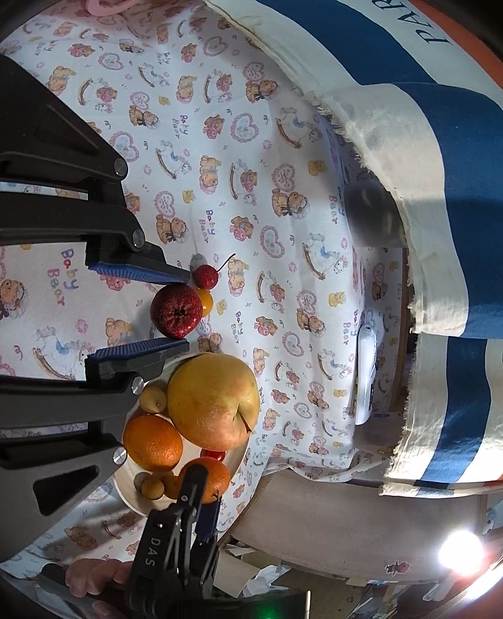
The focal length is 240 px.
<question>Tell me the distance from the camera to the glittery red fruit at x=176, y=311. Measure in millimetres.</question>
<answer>112 millimeters.</answer>
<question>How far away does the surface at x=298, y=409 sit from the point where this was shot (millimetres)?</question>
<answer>358 millimeters.</answer>
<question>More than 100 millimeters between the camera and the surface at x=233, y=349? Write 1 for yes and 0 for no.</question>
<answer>1</answer>
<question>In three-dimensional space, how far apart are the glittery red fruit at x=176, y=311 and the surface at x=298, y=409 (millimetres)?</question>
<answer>321 millimeters.</answer>
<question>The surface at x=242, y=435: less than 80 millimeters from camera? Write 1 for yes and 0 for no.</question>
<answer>0</answer>
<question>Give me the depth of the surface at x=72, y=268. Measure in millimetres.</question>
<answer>141 millimeters.</answer>
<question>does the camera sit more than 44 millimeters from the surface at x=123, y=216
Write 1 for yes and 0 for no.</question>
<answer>1</answer>
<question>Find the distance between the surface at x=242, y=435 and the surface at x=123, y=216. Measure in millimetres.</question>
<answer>180 millimeters.</answer>
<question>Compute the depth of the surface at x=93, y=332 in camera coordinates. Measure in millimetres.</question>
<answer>157 millimeters.</answer>
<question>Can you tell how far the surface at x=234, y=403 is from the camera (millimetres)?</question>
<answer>171 millimeters.</answer>
